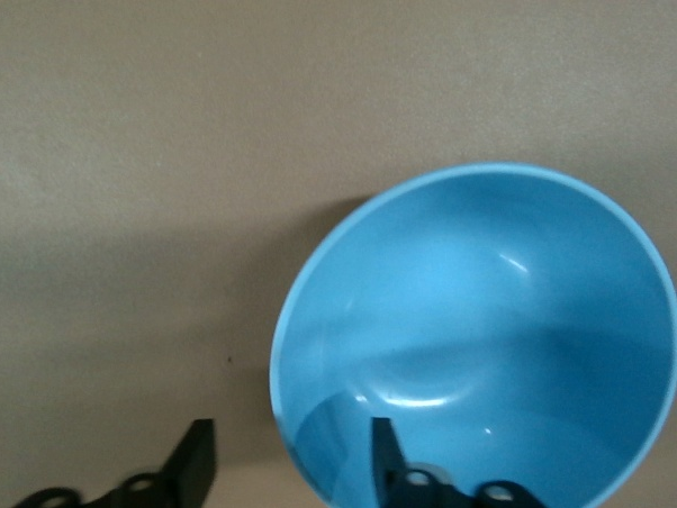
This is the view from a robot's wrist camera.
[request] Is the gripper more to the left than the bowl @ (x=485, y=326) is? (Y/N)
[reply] Y
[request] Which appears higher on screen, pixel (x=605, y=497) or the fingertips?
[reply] the fingertips
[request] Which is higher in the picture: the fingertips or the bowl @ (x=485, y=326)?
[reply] the bowl @ (x=485, y=326)
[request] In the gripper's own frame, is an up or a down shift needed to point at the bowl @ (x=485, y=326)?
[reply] up
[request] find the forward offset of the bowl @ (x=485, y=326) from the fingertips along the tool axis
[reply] 1 inch
